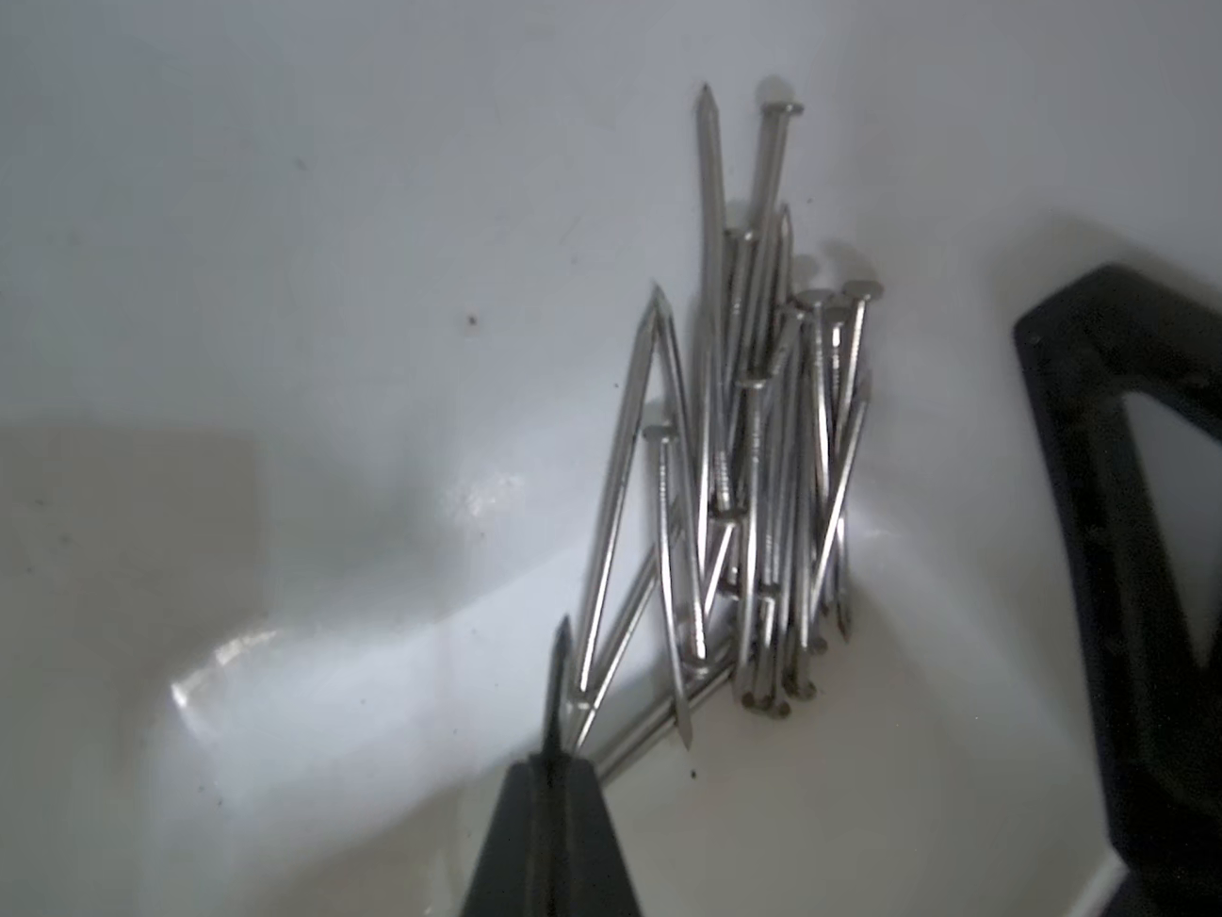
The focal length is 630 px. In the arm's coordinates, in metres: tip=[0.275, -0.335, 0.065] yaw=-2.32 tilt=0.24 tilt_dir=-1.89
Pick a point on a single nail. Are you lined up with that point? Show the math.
Single nail: pixel (562, 668)
Going straight down, the gripper lands at: (524, 624)
Error right in the image ≈ 0.008 m
Error up in the image ≈ -0.013 m
Image right, in the arm's axes = (cos(yaw), sin(yaw)) = (cos(-2.32), sin(-2.32)) = (-0.681, -0.732)
Image up, in the arm's axes = (-sin(yaw), cos(yaw)) = (0.732, -0.681)
Move = error right × image right + error up × image up = 0.008 × (-0.681, -0.732) + (-0.013) × (0.732, -0.681) = (-0.015, 0.003) m
Goal = tip + move = (0.275, -0.335) + (-0.015, 0.003) = (0.260, -0.332) m
Distance to move = √((-0.015)² + 0.003²) = 0.015 m
Lined up (within 0.02 m)? 0.015 < 0.02, so yes
